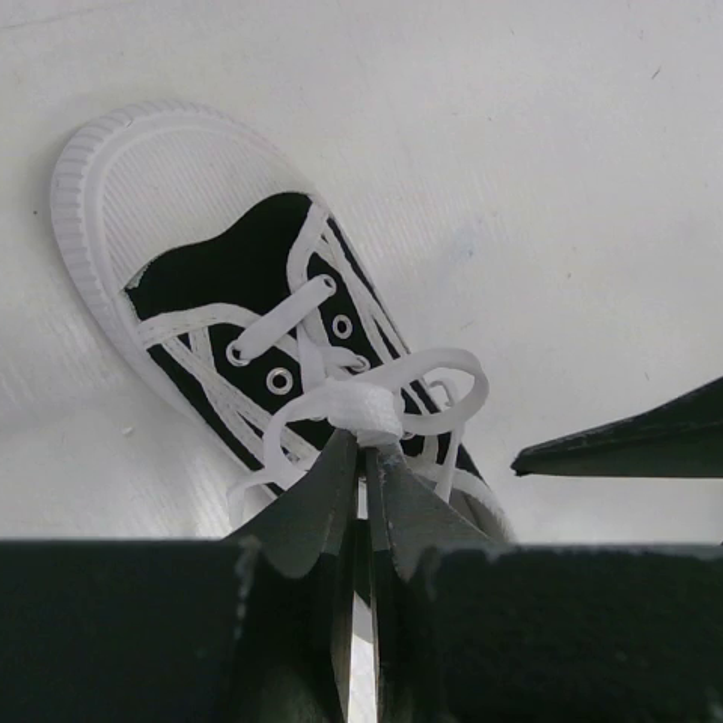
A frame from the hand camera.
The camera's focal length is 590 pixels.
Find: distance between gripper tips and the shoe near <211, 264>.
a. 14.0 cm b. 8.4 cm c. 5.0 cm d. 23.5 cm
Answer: b
